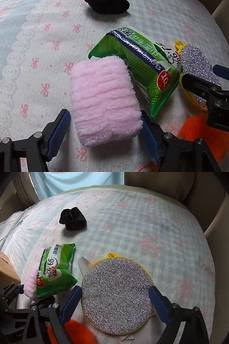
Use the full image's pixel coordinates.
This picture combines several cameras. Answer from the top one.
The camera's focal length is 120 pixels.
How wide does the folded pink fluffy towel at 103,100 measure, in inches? Around 1.8 inches across.
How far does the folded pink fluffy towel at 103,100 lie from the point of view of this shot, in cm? 7.9 centimeters from the camera.
